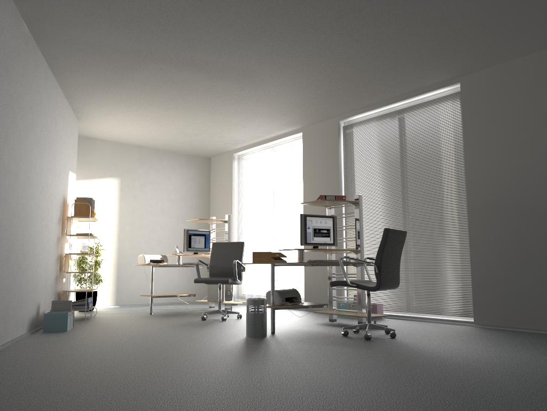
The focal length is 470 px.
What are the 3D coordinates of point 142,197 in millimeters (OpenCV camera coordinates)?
(-2482, -157, 8966)

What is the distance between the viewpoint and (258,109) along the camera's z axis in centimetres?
699

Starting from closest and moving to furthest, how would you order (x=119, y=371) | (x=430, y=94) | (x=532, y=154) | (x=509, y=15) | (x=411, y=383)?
(x=411, y=383), (x=119, y=371), (x=509, y=15), (x=532, y=154), (x=430, y=94)

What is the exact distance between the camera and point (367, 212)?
22.5 feet

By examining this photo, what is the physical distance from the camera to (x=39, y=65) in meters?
5.06

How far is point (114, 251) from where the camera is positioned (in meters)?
8.51

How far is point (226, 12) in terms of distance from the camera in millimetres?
4335

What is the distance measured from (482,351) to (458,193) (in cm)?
244

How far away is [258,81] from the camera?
595cm

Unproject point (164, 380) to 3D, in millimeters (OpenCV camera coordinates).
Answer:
(-667, 1064, 2891)

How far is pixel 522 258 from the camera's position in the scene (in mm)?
5112

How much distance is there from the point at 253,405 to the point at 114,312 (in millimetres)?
5531

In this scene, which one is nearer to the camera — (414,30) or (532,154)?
(414,30)

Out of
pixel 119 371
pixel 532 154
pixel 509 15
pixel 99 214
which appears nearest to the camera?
pixel 119 371

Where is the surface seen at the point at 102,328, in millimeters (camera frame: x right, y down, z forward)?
(-1941, 1396, 5371)

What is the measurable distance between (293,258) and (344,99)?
114 inches

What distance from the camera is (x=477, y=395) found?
2.52 m

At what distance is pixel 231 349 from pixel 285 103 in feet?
12.7

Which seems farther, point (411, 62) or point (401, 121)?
point (401, 121)

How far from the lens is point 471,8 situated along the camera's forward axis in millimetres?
4283

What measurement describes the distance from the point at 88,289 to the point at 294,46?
4.33 meters

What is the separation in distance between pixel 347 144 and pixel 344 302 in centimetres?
238

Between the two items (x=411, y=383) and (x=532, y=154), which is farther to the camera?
(x=532, y=154)
